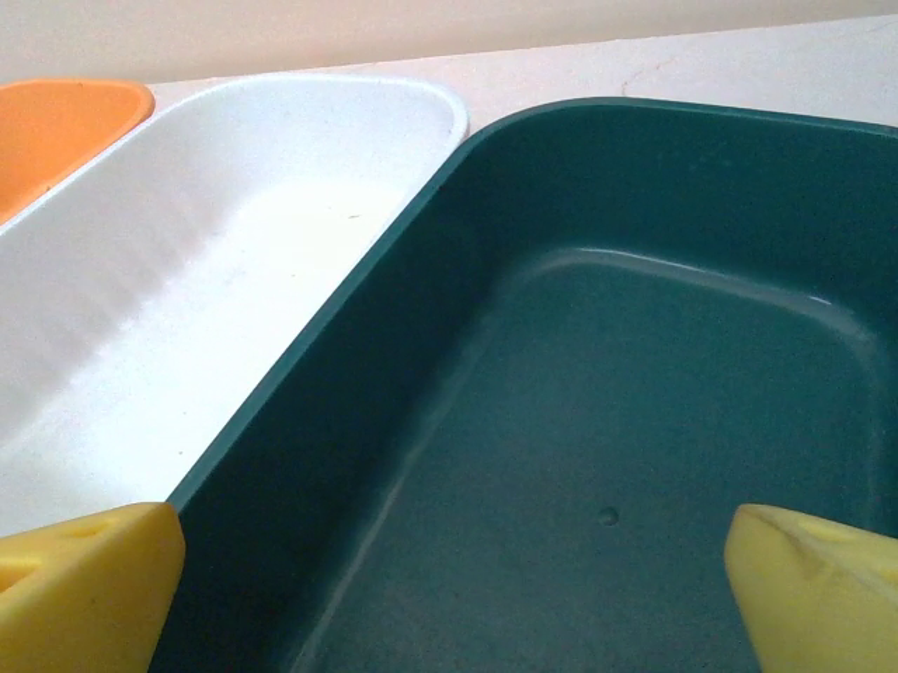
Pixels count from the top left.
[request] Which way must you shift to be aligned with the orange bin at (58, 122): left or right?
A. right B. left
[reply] B
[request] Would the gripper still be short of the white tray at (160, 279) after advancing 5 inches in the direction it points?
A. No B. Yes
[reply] B
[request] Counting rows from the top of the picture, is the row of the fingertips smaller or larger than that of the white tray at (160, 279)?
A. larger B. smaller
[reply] A
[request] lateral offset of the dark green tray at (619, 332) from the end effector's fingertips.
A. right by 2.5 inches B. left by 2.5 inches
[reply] A
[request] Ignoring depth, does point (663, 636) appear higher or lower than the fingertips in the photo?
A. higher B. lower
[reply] B
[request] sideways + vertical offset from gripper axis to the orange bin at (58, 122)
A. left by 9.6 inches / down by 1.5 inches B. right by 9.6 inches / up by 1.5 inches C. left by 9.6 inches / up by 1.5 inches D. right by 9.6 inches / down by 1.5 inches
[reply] C
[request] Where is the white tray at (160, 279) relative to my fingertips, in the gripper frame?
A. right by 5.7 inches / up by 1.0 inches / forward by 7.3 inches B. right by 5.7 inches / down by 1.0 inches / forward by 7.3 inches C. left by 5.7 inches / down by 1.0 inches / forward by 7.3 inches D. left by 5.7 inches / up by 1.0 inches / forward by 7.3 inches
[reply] C
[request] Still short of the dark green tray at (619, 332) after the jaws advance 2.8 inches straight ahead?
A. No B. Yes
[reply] B
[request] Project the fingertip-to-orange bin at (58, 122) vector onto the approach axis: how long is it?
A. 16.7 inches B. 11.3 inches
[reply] B
